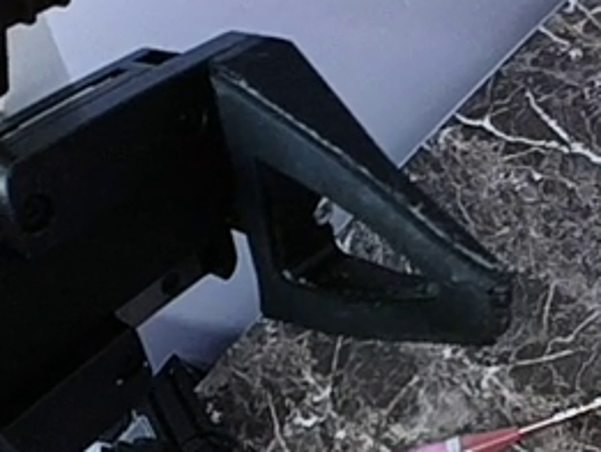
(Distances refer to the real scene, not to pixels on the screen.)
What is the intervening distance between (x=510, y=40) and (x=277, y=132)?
661 millimetres

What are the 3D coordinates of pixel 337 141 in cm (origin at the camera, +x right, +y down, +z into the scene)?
(0.7, -1.6, 15.0)

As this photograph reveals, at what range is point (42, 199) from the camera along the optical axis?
0.488 ft

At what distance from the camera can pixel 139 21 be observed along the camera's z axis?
1.974ft

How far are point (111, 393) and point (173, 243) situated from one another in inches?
1.46

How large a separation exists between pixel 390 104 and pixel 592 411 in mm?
362

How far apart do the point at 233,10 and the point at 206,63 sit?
0.488 metres

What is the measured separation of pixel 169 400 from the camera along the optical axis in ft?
2.406

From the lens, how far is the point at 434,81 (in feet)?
2.435

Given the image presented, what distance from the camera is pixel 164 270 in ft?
0.601

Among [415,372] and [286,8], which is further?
[286,8]

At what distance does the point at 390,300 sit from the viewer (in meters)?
0.155

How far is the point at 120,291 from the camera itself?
0.576 feet

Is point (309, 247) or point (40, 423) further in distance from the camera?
point (309, 247)

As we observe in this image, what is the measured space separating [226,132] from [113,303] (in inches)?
1.79

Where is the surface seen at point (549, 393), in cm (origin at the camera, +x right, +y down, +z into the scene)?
(16.8, 11.1, 50.6)

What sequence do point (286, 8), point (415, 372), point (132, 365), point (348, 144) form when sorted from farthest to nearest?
point (286, 8) → point (415, 372) → point (132, 365) → point (348, 144)

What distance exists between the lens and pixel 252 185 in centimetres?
17.4

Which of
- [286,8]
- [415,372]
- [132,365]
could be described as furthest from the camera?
[286,8]

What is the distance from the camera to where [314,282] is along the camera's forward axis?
177 mm

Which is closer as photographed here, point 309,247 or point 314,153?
point 314,153

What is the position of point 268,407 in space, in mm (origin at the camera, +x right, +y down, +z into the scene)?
(-28, 153, 660)

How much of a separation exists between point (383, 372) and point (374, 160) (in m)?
0.475
